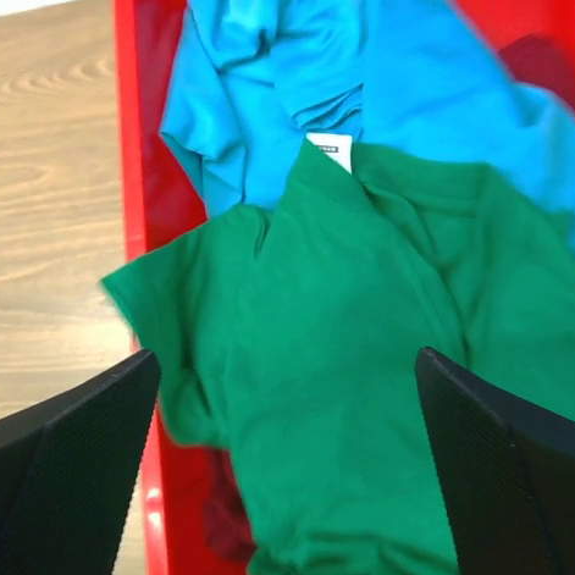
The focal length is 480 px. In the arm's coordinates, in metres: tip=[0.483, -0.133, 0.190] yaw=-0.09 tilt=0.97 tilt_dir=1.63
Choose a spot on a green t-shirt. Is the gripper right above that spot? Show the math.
Green t-shirt: at (288, 320)
Spot straight below the gripper: (331, 349)
Offset right in the picture ≈ -0.022 m
Offset up in the picture ≈ 0.015 m
Picture right, in the arm's axes = (cos(yaw), sin(yaw)) = (cos(-0.09), sin(-0.09)) = (0.996, -0.090)
Picture up, in the arm's axes = (-sin(yaw), cos(yaw)) = (0.090, 0.996)
Move = offset right · picture right + offset up · picture up = -0.022 · (0.996, -0.090) + 0.015 · (0.090, 0.996) = (-0.021, 0.017) m
Goal = tip + move = (0.483, -0.133) + (-0.021, 0.017) = (0.462, -0.116) m
Length of the move = √((-0.021)² + 0.017²) = 0.027 m
Lined up (within 0.02 m)? 0.027 ≥ 0.02, so no
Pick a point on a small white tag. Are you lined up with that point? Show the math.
Small white tag: at (337, 145)
Spot straight below the gripper: (331, 349)
Offset right in the picture ≈ 0.003 m
Offset up in the picture ≈ 0.111 m
Picture right, in the arm's axes = (cos(yaw), sin(yaw)) = (cos(-0.09), sin(-0.09)) = (0.996, -0.090)
Picture up, in the arm's axes = (-sin(yaw), cos(yaw)) = (0.090, 0.996)
Move = offset right · picture right + offset up · picture up = 0.003 · (0.996, -0.090) + 0.111 · (0.090, 0.996) = (0.013, 0.110) m
Goal = tip + move = (0.483, -0.133) + (0.013, 0.110) = (0.496, -0.023) m
Length of the move = √(0.013² + 0.110²) = 0.111 m
Lined up (within 0.02 m)? 0.111 ≥ 0.02, so no
